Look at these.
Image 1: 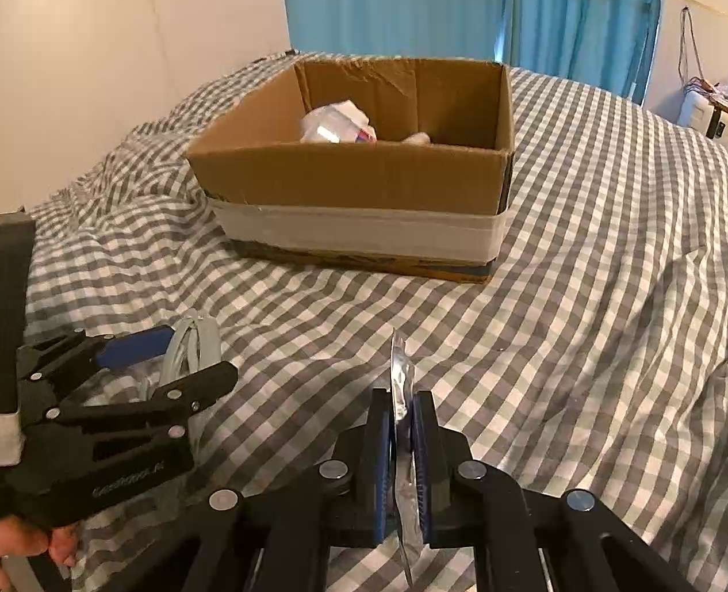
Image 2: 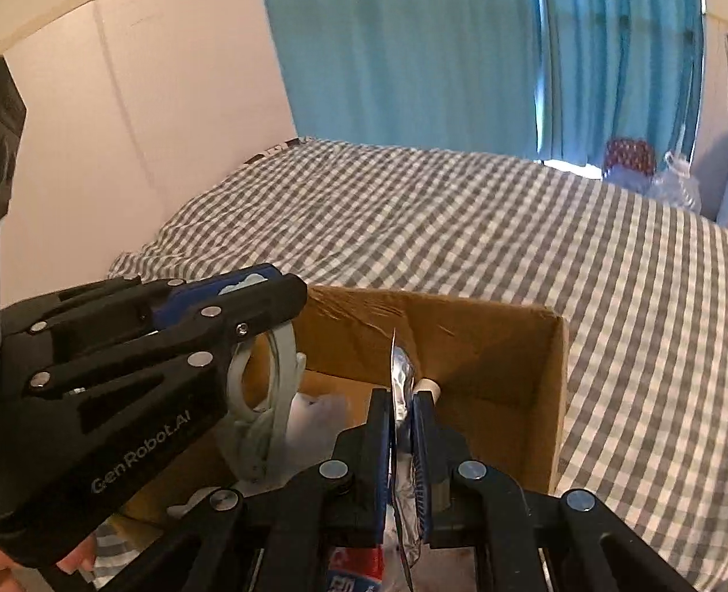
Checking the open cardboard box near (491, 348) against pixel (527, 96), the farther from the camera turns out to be pixel (527, 96).
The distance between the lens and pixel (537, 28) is 135cm.
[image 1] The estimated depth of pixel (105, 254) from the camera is 25cm.
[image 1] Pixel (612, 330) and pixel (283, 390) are 21cm apart.
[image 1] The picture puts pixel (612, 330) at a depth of 19cm.
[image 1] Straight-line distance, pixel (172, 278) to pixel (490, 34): 216cm.
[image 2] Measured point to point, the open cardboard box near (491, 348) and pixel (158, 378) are 17cm apart.
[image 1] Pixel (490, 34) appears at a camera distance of 155cm.
